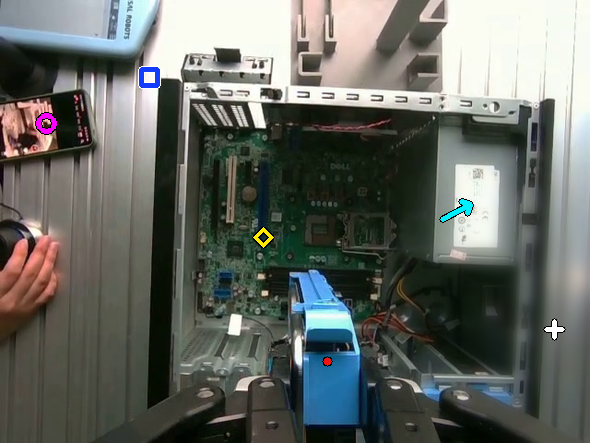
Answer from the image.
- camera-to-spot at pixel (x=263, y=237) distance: 47.8cm
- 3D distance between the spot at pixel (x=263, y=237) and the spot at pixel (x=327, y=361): 34.9cm
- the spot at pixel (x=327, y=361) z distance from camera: 13.4cm
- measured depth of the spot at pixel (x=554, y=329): 50.8cm
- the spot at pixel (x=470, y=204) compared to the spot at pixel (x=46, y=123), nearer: the spot at pixel (x=470, y=204)
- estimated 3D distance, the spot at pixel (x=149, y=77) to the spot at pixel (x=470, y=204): 43.2cm
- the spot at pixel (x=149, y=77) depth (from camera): 49.1cm
